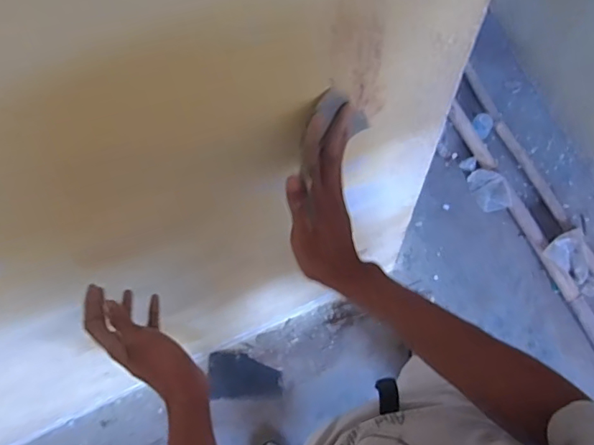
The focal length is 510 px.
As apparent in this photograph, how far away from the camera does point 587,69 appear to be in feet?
4.762

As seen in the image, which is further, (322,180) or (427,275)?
(427,275)

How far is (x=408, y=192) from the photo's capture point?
95.9cm

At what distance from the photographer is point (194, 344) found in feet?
5.317

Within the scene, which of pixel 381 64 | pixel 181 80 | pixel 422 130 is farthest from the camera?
pixel 181 80

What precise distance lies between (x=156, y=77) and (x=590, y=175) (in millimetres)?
1483

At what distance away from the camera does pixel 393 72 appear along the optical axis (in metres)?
0.503

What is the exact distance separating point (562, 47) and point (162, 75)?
1.296m

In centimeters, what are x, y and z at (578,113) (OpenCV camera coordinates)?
(90.6, -35.3, 156.2)

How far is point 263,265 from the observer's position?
925mm

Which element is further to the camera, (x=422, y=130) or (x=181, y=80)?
(x=181, y=80)

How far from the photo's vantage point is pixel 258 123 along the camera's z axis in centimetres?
78.3

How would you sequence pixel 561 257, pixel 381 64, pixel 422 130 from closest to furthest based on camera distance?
pixel 381 64, pixel 422 130, pixel 561 257

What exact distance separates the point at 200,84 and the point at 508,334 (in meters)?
1.338

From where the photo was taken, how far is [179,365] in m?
0.537

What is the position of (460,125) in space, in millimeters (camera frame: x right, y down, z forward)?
(572, -338, 1736)

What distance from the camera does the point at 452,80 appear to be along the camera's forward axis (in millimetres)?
568

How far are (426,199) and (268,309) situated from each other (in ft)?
2.102

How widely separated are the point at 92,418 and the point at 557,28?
184.6cm

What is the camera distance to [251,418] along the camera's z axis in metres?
1.605

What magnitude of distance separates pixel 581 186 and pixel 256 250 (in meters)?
1.323

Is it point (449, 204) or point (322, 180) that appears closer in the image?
point (322, 180)

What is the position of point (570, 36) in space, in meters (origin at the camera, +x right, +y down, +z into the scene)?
(0.817, -0.556, 1.451)
